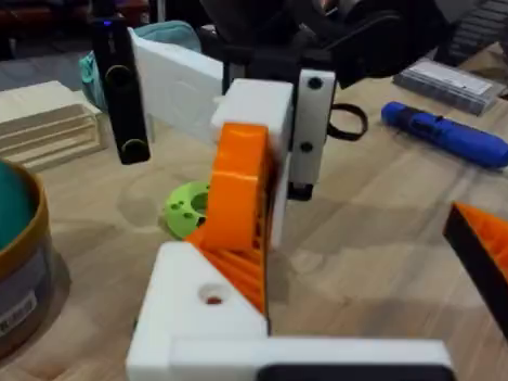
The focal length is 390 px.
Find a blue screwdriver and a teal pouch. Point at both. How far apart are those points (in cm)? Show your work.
Blue screwdriver: at (461, 140), depth ≈ 58.3 cm
Teal pouch: at (173, 32), depth ≈ 63.9 cm
Difference across the image ≈ 47.6 cm
Depth difference = 63.9 − 58.3 = 5.6 cm
Distance = √(difference across the image² + depth difference²) = √(47.6² + 5.6²) = 47.9 cm
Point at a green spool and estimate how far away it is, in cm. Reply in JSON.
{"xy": [185, 204], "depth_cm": 40.5}
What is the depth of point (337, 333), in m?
0.332
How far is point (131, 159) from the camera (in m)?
0.339
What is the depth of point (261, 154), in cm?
13.9
